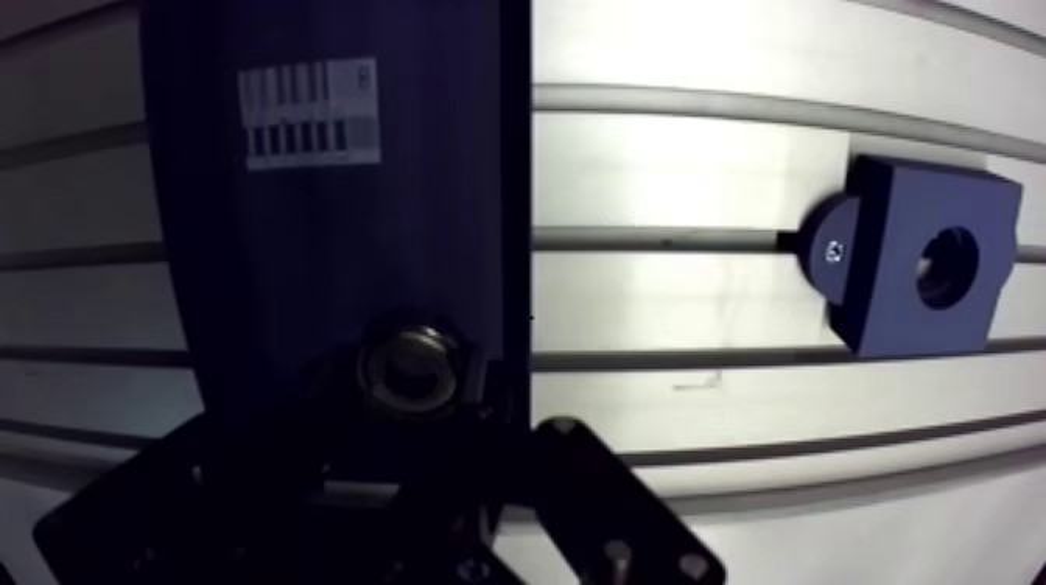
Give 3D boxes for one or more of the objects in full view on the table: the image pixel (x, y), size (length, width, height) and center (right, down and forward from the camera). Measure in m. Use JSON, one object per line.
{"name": "blue block with hole", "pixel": [933, 248], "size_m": [0.083, 0.077, 0.025], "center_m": [0.165, -0.016, 0.201]}

